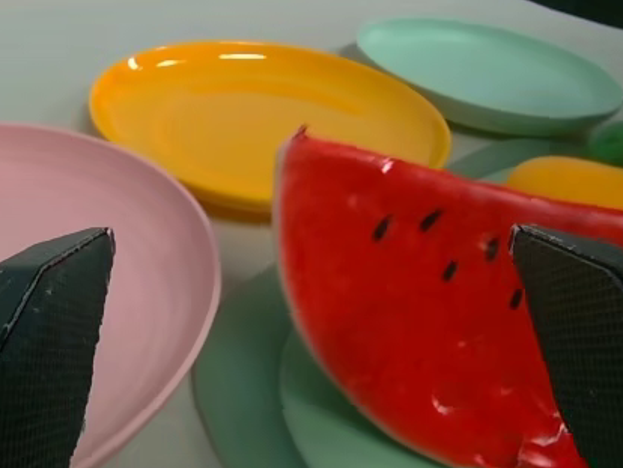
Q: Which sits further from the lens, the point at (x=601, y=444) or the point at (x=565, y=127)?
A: The point at (x=565, y=127)
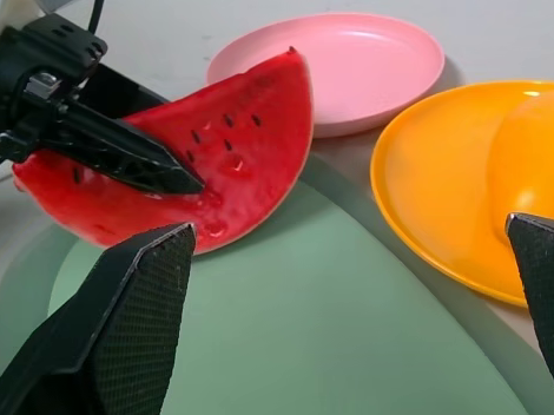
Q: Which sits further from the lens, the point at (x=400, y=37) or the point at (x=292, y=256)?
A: The point at (x=400, y=37)
